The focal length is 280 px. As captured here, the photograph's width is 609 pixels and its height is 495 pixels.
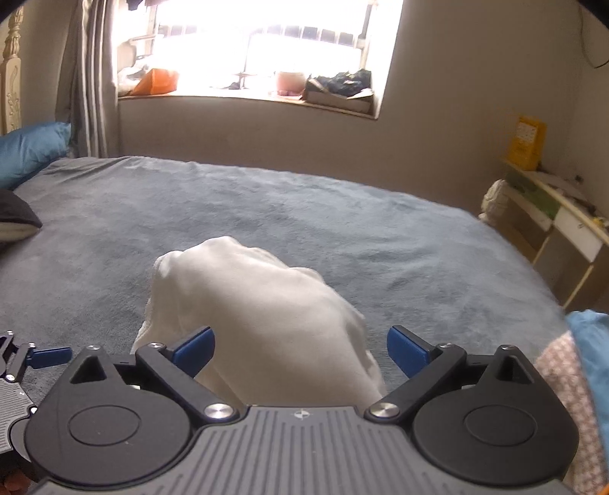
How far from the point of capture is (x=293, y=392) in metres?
0.15

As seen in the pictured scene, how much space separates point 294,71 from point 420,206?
1266 mm

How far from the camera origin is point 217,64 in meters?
1.56

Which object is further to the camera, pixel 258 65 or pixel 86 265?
pixel 258 65

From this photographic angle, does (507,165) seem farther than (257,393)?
Yes

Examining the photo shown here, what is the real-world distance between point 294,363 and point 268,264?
0.318ft

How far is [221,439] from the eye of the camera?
0.149 feet

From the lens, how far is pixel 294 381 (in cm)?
15.3

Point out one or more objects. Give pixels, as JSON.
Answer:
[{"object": "blue pillow", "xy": [30, 152]}, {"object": "bright window", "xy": [266, 45]}]

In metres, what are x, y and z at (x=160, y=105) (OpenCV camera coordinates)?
(-0.719, -0.780, 1.141)

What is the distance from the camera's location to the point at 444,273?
1.453ft

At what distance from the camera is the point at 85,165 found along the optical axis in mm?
612

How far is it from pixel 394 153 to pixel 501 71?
748 millimetres

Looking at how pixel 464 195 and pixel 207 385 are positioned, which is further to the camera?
pixel 464 195

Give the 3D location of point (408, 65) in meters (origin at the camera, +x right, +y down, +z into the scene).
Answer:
(0.474, -0.865, 0.975)

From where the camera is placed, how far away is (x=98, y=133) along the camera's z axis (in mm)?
1046

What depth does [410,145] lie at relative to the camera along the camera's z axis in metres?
1.18

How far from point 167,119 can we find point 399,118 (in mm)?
1123
